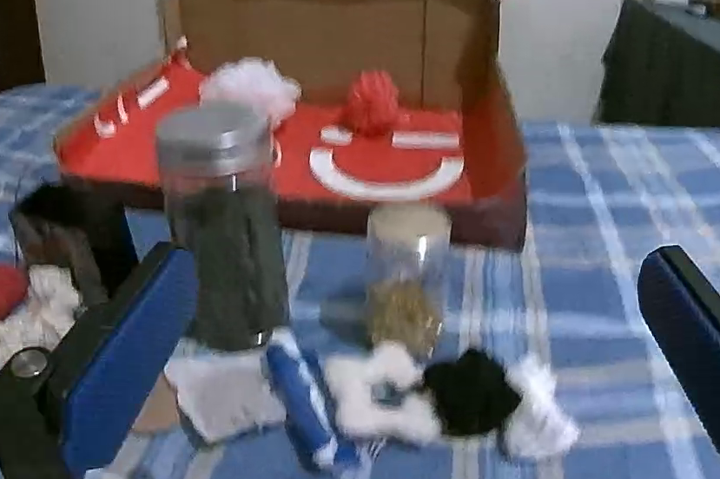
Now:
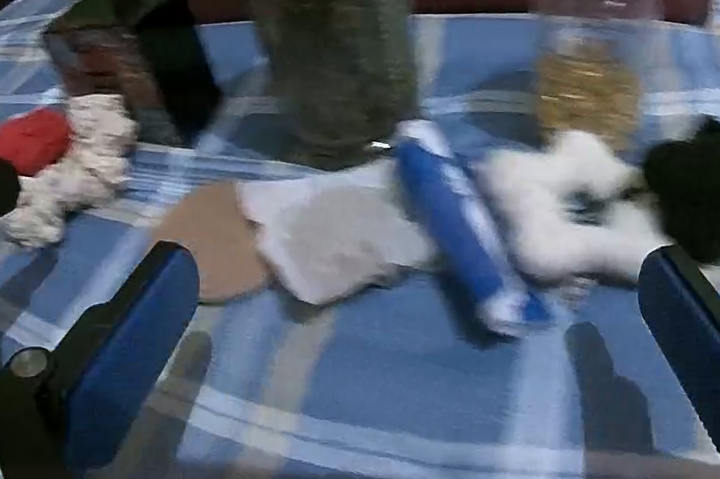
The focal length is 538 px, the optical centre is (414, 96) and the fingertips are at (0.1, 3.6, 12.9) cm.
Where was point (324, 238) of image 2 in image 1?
[218, 402]
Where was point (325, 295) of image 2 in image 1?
[217, 436]
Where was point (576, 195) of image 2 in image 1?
[383, 386]
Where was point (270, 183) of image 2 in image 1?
[184, 359]
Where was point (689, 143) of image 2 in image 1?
[455, 365]
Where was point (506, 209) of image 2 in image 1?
[334, 395]
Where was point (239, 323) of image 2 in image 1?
[161, 447]
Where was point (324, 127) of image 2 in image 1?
[219, 323]
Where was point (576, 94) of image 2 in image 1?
[394, 315]
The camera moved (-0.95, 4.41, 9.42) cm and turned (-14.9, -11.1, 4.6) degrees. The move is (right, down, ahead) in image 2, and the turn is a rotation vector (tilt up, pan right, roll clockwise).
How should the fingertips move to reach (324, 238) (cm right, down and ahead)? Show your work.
Match in image 1: (218, 402)
Lens distortion: too large to triangulate
Depth by eye ≈ 15.5 cm
Right of the camera ≈ -2.7 cm
Down from the camera ≈ 4.3 cm
Offset = (right, down, depth) - fingertips = (-2.7, 4.3, 15.5) - (0.1, 3.6, 12.9) = (-2.8, 0.7, 2.6) cm
Between the fingers? no
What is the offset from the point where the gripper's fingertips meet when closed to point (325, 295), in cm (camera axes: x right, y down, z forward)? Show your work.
Match in image 1: (217, 436)
Lens distortion: too large to triangulate
Depth by eye ≈ 14.3 cm
Right of the camera ≈ -2.5 cm
Down from the camera ≈ 5.6 cm
Offset = (right, down, depth) - fingertips = (-2.5, 5.6, 14.3) - (0.1, 3.6, 12.9) = (-2.6, 2.0, 1.4) cm
Between the fingers? no
